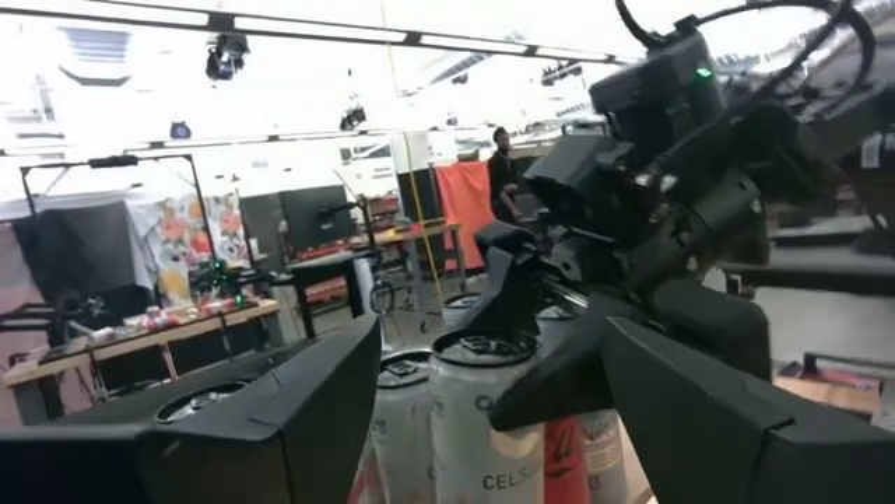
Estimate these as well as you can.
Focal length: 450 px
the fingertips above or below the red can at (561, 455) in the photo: Above.
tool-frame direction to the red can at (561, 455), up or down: Down.
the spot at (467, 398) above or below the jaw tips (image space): Below.
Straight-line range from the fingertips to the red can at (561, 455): 21.5 cm.
